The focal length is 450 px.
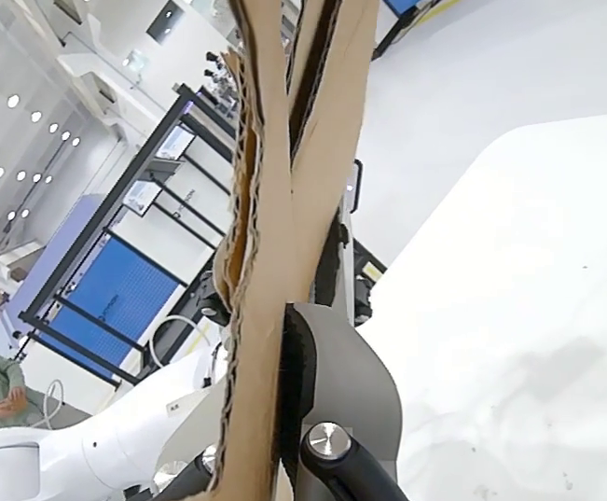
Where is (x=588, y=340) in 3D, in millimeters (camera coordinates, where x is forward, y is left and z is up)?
(360, -233, -74)

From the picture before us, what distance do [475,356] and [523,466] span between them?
131 millimetres

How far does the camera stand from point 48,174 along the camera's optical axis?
5759 millimetres

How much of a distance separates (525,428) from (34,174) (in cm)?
651.6

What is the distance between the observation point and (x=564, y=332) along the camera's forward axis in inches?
15.00

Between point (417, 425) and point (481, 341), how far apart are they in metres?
0.108

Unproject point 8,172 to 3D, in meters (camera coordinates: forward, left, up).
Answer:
(5.597, 3.632, 0.929)

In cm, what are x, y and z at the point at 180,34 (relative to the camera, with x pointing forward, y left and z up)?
(575.8, 150.4, 251.2)

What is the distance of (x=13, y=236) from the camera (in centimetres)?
559.4

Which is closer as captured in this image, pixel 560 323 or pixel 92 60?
pixel 560 323

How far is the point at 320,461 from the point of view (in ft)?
0.251

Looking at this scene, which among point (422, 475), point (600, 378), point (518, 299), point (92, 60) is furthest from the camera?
point (92, 60)

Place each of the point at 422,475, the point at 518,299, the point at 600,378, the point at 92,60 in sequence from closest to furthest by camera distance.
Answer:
the point at 600,378
the point at 422,475
the point at 518,299
the point at 92,60

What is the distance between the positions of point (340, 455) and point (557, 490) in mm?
308

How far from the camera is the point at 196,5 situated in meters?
5.728

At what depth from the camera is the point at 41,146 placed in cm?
574.3

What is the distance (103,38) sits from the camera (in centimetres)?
569.9

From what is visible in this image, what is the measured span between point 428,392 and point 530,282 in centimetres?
15.3

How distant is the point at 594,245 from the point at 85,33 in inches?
257.12

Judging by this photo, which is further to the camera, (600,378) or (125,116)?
(125,116)

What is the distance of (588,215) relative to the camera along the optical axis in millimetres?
451

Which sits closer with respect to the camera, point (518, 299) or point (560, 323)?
point (560, 323)

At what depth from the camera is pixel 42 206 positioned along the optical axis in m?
5.724
